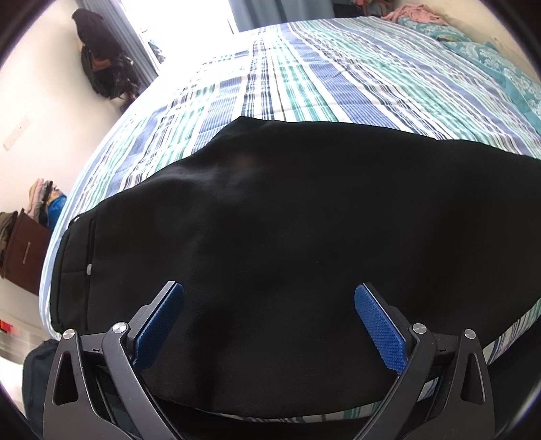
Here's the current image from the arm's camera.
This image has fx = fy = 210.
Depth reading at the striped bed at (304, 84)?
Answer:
It's roughly 29.9cm from the lens.
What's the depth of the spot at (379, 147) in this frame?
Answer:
I'd estimate 16.1cm.
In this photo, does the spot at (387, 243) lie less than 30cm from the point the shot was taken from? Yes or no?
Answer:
yes
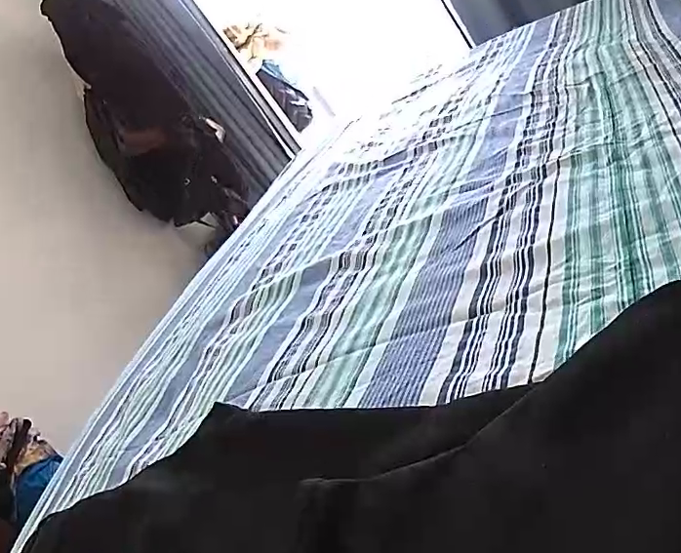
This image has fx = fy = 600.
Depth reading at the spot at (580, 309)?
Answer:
It's roughly 34.2cm from the lens.
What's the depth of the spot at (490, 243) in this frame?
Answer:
I'd estimate 50.7cm.
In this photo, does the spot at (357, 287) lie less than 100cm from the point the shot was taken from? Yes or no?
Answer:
yes
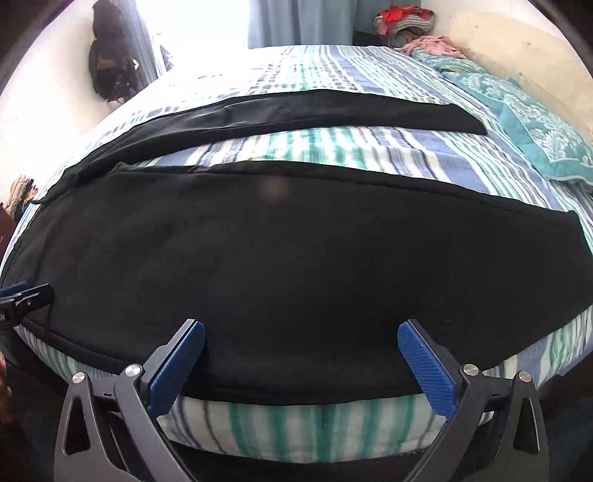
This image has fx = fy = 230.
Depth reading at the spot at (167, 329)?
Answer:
It's roughly 10.8cm from the lens.
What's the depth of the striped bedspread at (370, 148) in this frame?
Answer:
I'd estimate 21.1cm.
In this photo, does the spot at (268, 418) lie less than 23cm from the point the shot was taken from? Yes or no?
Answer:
yes
